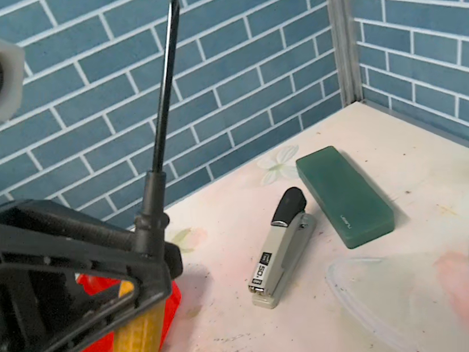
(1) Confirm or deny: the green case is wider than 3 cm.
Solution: Yes
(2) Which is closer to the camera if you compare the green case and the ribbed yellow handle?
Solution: ribbed yellow handle
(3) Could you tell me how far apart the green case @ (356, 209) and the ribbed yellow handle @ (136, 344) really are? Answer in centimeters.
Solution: 39.0
